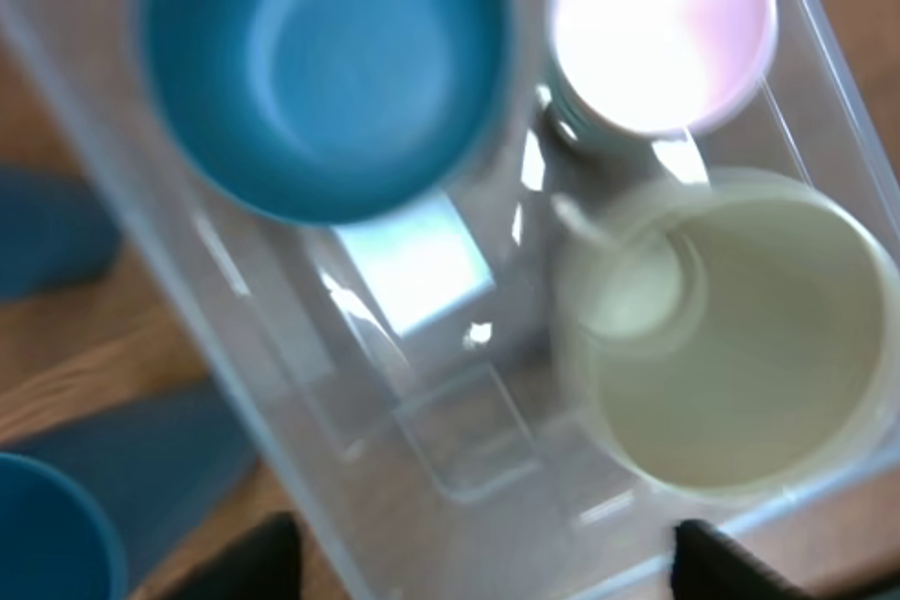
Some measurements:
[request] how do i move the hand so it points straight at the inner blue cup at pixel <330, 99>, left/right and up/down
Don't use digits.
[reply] Nine centimetres to the left, four centimetres up.
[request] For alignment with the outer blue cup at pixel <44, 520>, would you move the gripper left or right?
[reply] Left.
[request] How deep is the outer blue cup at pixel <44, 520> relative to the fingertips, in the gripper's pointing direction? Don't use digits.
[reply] Fifteen centimetres.
